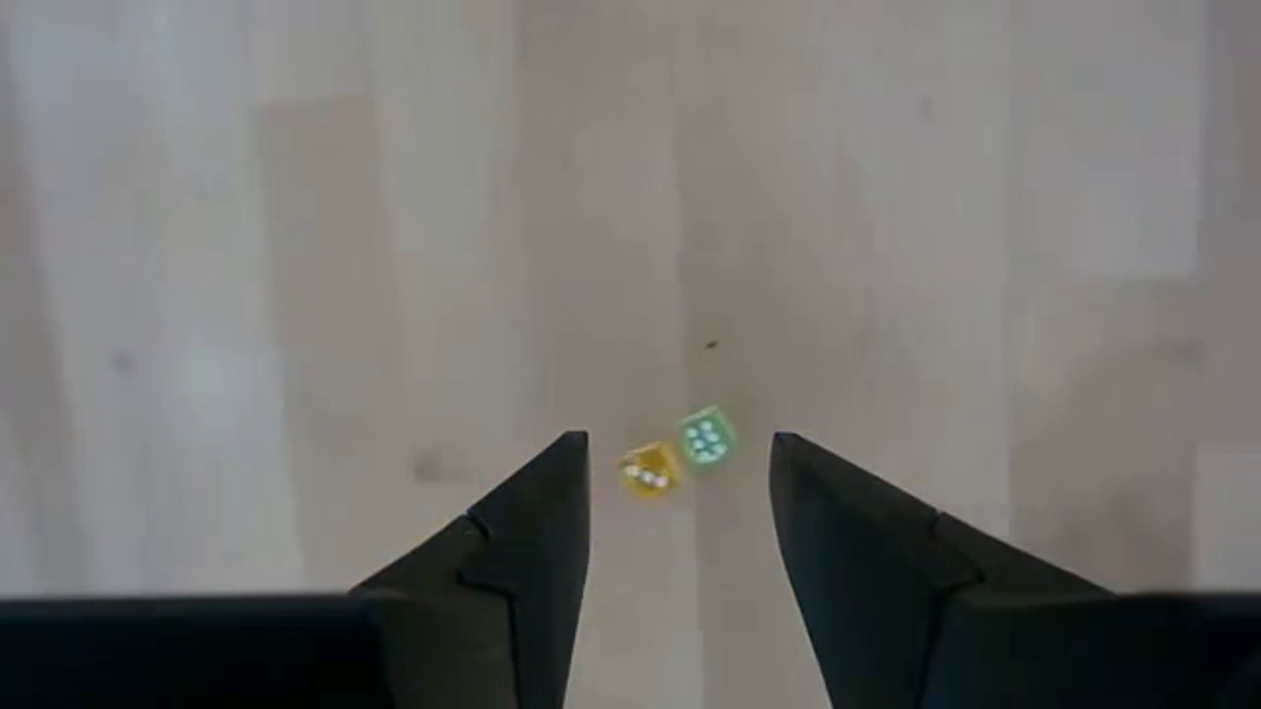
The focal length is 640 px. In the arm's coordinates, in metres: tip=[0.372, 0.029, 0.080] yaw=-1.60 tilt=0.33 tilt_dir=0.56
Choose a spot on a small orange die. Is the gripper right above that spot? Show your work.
Small orange die: pixel (651, 465)
Spot straight below the gripper: (720, 384)
Offset right in the image ≈ -0.022 m
Offset up in the image ≈ -0.026 m
Image right, in the arm's axes = (cos(yaw), sin(yaw)) = (cos(-1.60), sin(-1.60)) = (-0.029, -1.000)
Image up, in the arm's axes = (-sin(yaw), cos(yaw)) = (1.000, -0.029)
Move = offset right × image right + offset up × image up = -0.022 × (-0.029, -1.000) + (-0.026) × (1.000, -0.029) = (-0.025, 0.023) m
Goal = tip + move = (0.372, 0.029) + (-0.025, 0.023) = (0.347, 0.052) m
Distance to move = √((-0.025)² + 0.023²) = 0.034 m
Lined up (within 0.02 m)? 0.034 ≥ 0.02, so no
